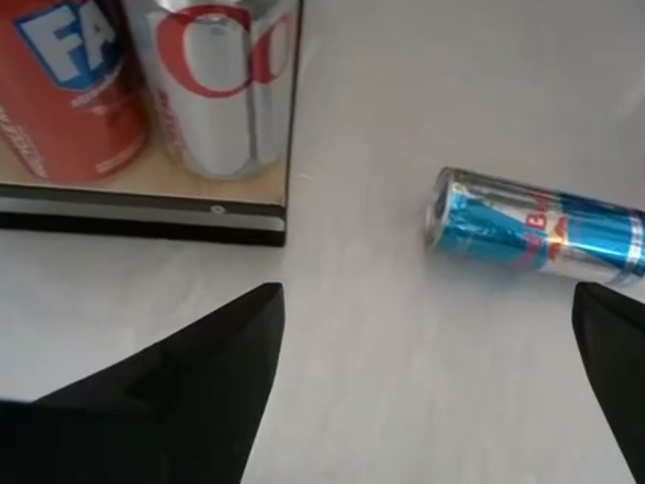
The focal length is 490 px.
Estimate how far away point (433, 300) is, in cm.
30.0
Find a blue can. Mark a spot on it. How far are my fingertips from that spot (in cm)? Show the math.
Where the fingertips would meet: at (424, 303), depth ≈ 11.0 cm
Blue can: at (541, 231), depth ≈ 28.2 cm
Ahead = object depth − fingertip depth = 28.2 − 11.0 = 17.2 cm
Right of the fingertips ≈ 8.4 cm
Down from the fingertips ≈ -1.1 cm
Distance = √(ahead² + right² + down²) = √(17.2² + 8.4² + (-1.1)²) = 19.2 cm
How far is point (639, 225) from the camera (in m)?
0.29
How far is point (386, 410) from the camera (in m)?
0.26
